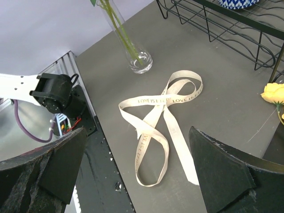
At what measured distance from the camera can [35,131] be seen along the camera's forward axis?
0.575m

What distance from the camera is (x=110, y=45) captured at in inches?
24.74

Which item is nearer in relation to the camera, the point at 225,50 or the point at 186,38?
the point at 225,50

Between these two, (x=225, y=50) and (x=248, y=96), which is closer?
(x=248, y=96)

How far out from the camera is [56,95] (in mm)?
405

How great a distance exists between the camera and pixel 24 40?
1.989 ft

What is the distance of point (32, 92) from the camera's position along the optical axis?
405 mm

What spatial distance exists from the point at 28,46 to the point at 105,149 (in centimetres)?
49.6

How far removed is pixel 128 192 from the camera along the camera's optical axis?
376 mm

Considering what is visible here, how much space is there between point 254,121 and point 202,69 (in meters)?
0.173

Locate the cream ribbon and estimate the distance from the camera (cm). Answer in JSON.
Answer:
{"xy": [173, 127], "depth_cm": 40.1}

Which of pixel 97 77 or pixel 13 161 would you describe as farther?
pixel 97 77

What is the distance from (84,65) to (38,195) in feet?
2.007

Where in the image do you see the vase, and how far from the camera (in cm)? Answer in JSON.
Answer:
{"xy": [138, 60], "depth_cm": 47.7}

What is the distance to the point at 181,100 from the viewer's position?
1.368 feet

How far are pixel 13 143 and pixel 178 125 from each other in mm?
560

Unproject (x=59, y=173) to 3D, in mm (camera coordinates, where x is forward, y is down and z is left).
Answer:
(100, 38, 48)

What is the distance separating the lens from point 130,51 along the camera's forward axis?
1.497ft

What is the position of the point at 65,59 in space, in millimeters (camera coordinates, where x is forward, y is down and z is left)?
(694, -196, 307)
